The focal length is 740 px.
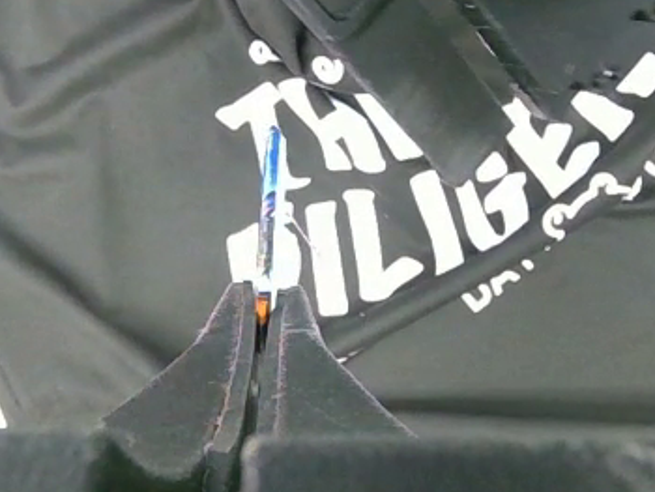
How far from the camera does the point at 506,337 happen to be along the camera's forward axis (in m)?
0.30

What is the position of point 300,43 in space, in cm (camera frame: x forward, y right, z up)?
(29.4, -1.1, 8.2)

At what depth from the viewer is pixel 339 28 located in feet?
0.47

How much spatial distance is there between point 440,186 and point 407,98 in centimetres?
14.2

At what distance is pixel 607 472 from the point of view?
1.33 inches

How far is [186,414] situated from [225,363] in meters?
0.02

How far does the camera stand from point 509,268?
0.988 ft

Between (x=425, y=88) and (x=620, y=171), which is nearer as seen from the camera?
(x=425, y=88)

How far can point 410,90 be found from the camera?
6.24 inches

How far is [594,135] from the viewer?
292mm

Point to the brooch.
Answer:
(272, 184)

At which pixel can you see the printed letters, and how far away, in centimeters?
(343, 255), 30.3 centimeters

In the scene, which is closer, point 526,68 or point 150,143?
point 526,68

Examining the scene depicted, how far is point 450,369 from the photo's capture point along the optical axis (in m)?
0.31

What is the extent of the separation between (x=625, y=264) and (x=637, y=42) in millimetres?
165

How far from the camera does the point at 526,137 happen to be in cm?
29.5

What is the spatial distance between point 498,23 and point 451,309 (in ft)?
0.60

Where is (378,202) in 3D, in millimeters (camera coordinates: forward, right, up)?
(300, 21, 18)

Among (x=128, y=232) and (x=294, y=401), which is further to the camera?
(x=128, y=232)
